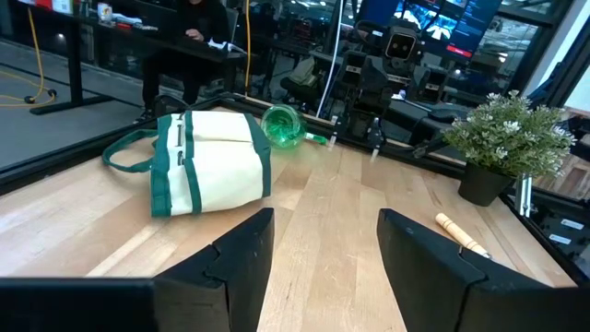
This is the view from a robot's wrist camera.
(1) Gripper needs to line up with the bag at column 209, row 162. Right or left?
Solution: left
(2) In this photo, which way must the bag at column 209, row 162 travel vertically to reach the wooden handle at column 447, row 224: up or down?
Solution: down
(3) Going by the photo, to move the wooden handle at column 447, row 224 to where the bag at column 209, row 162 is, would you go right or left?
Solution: left
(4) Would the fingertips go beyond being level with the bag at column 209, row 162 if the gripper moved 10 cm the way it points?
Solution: no
